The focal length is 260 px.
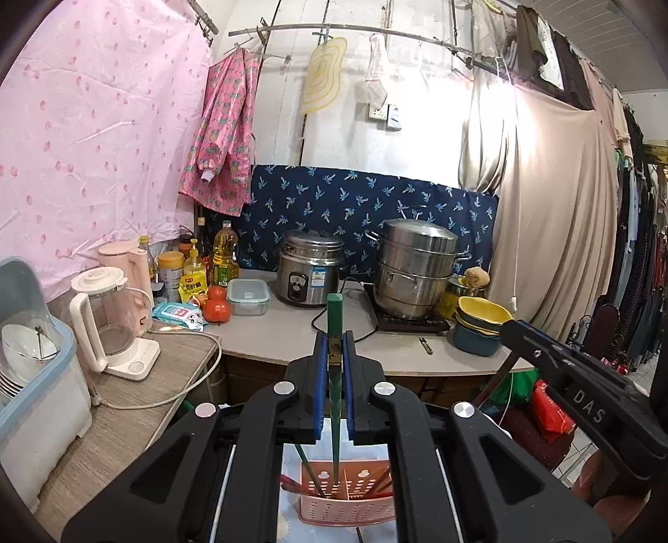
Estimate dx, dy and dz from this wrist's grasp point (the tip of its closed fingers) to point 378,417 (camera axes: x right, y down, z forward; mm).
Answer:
(14, 11, -61)

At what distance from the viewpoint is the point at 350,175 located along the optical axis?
1069mm

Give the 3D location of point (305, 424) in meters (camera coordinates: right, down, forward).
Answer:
(-0.009, 0.046, 0.067)

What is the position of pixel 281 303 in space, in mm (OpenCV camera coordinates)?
(-207, 123, 976)

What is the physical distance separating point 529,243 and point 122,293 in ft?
4.998

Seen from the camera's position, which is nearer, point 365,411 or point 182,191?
point 365,411

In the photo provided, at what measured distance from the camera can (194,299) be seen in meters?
0.773

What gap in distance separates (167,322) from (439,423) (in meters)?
0.800

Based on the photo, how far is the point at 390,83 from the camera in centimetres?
102.3

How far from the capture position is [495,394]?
2.723 feet

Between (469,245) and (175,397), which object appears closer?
(175,397)

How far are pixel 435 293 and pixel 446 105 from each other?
996 mm

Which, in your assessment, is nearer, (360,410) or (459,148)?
(360,410)

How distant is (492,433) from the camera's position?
5.1 cm

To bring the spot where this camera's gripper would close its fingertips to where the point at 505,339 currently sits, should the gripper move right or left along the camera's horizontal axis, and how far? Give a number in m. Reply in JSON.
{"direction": "right", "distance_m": 0.117}

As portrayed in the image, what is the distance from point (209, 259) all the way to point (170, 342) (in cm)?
46.1

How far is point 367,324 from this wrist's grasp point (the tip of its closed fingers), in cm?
79.8

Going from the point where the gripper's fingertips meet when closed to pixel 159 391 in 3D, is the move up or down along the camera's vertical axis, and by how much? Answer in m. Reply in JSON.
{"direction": "down", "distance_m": 0.220}

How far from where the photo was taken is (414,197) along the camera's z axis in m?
1.095

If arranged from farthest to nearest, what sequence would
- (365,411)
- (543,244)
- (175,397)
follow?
(543,244) > (175,397) > (365,411)

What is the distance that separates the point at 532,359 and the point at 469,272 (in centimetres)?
95.4

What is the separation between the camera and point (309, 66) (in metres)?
0.905

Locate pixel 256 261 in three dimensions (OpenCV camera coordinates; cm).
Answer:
(-39.4, -4.9, 125.0)

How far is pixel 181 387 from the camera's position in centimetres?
44.0

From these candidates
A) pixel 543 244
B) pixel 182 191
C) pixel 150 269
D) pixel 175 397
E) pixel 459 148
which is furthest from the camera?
pixel 459 148

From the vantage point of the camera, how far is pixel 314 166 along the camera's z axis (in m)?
1.163

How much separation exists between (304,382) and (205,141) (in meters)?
1.023
